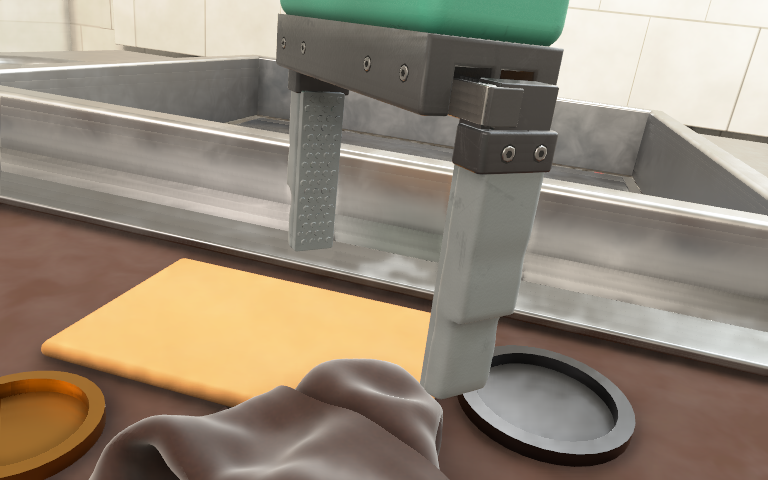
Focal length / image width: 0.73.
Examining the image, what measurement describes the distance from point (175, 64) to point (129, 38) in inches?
45.52

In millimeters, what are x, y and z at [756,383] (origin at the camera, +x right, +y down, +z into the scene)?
(250, 96, 377)

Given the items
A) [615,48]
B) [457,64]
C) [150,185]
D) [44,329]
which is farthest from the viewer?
[615,48]

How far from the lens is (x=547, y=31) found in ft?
0.501

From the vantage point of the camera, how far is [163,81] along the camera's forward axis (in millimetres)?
1196

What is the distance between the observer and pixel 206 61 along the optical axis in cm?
133.3

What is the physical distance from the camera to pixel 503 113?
13.7 cm

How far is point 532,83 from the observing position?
14.2cm

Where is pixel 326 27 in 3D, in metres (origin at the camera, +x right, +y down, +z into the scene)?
(-0.019, -0.070, 0.185)

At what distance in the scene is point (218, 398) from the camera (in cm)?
29.3

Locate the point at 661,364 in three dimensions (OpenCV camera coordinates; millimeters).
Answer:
(191, 86, 386)

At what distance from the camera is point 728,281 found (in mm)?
517

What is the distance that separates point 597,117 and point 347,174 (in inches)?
39.47

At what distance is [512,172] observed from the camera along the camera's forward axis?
14.4 centimetres

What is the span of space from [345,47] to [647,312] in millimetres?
355

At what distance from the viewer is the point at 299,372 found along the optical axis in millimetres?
315

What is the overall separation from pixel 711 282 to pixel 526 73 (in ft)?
1.497

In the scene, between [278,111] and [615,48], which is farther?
[615,48]

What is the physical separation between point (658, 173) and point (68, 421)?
1127 mm

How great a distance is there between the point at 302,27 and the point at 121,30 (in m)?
2.318

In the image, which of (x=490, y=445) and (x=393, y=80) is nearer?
(x=393, y=80)

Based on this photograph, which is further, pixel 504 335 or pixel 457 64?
pixel 504 335

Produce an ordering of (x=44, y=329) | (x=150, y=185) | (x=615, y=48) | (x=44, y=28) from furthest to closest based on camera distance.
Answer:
(x=44, y=28), (x=615, y=48), (x=150, y=185), (x=44, y=329)
